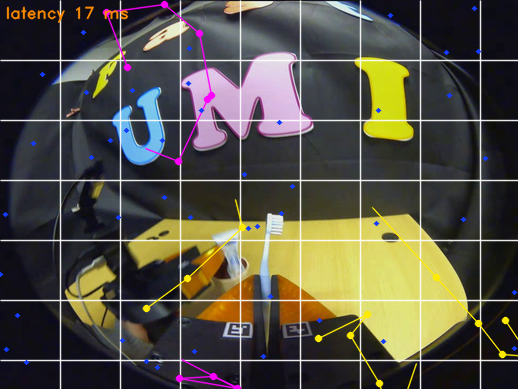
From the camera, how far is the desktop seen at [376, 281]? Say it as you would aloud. twenty-five centimetres
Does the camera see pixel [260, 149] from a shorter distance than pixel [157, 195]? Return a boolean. true
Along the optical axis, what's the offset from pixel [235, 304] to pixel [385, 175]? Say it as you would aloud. thirty-one centimetres
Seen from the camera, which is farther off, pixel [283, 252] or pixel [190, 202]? pixel [190, 202]
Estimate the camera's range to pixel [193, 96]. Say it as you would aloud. forty-two centimetres
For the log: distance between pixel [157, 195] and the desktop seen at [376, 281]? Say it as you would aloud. eighty-five centimetres
